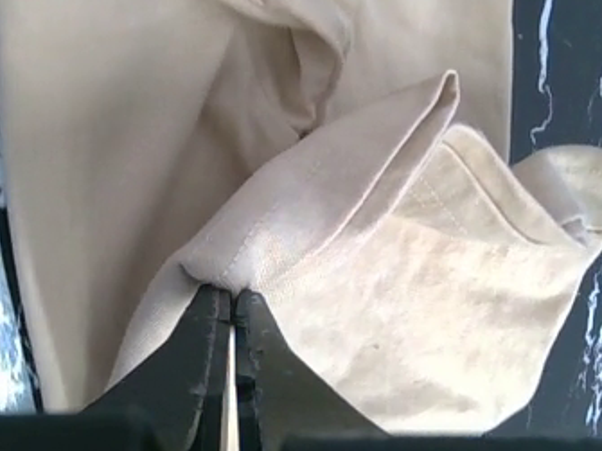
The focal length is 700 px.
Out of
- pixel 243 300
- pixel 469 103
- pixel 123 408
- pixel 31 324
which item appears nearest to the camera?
pixel 123 408

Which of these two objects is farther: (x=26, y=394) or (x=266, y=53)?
(x=266, y=53)

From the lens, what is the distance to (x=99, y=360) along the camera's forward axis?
0.221 m

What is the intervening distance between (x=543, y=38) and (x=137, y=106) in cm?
21.5

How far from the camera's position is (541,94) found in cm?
34.9

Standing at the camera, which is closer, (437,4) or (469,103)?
(437,4)

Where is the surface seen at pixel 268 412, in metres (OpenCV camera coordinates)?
(-0.004, 0.021, 0.081)

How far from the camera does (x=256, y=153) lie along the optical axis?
0.235 m

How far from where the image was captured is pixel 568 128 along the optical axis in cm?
37.5

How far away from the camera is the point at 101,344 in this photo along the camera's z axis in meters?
0.220

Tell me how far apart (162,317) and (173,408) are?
6.7 centimetres

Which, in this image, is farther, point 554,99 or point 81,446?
point 554,99

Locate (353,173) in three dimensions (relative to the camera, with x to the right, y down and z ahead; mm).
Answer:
(11, -12, 158)

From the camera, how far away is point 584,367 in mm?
470

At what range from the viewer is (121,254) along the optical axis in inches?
8.53

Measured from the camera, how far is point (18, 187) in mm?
190

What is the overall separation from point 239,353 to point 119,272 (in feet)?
0.403

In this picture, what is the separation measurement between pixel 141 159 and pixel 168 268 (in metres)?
0.074

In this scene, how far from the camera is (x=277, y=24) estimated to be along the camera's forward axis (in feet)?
0.748

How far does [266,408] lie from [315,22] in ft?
0.563

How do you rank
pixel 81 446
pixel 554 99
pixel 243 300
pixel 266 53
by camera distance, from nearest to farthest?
pixel 81 446, pixel 243 300, pixel 266 53, pixel 554 99

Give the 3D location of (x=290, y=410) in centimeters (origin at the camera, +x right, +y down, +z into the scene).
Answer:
(-0.1, 2.2, 8.2)

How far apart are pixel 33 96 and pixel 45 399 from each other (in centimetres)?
9.5
